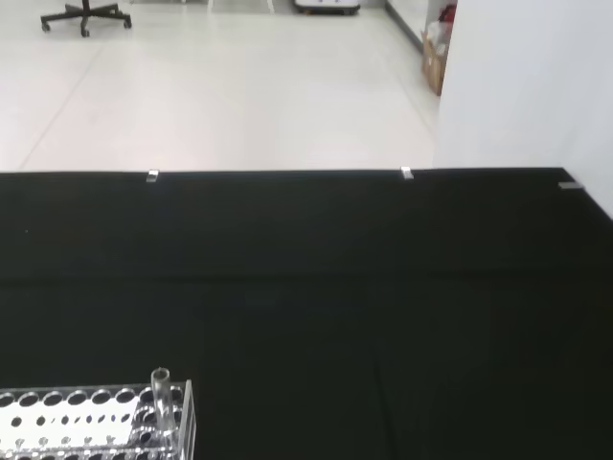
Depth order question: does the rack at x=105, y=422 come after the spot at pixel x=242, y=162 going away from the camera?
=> no
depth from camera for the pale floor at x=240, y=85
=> ~336.9 centimeters
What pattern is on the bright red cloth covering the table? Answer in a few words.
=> The cloth is black, not red.
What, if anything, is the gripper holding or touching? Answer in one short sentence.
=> No gripper is visible, and nothing is seen being held.
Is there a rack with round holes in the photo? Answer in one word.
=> Yes
